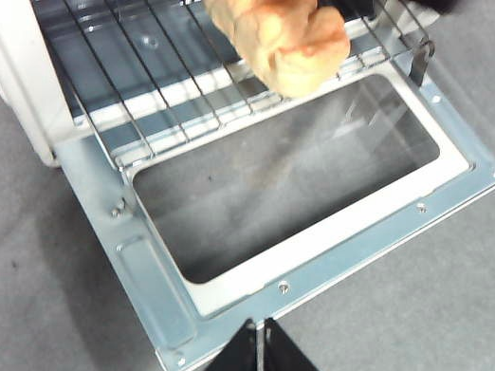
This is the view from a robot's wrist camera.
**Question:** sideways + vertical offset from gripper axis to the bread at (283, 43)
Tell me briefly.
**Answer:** The gripper should go 1 cm right and 8 cm up.

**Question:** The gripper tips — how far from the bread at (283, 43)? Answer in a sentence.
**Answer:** The gap from the gripper tips to the bread at (283, 43) is around 18 cm.

